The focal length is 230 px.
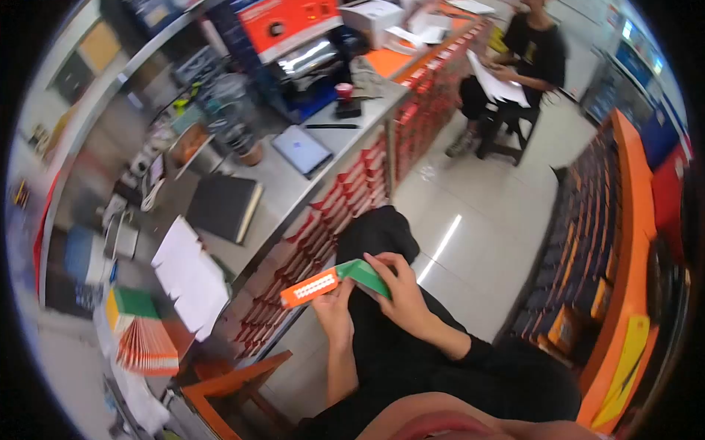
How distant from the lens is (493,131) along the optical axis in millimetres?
1192

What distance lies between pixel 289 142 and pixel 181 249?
14.93 inches

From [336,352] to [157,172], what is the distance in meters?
0.832

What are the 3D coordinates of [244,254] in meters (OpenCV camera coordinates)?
(-0.222, 0.072, 0.428)

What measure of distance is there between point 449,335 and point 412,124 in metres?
0.824

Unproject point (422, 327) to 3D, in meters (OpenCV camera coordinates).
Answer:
(0.111, 0.172, 0.322)

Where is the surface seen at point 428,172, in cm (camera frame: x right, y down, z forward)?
(47.5, -29.7, 134.2)

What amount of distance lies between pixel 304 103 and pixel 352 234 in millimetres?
351

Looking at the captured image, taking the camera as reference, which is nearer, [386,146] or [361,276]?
[361,276]

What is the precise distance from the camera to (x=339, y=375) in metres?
0.326

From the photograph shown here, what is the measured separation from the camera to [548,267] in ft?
2.573

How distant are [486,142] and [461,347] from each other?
4.435 ft

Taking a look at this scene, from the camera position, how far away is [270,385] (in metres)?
1.026

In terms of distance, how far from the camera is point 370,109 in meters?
0.508

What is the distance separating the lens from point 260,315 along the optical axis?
77.2cm

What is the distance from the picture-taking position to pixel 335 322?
13.33 inches

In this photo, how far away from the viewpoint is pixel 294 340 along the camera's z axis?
1.104 m

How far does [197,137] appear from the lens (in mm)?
521

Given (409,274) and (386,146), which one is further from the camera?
(386,146)

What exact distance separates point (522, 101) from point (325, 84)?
2.956 feet
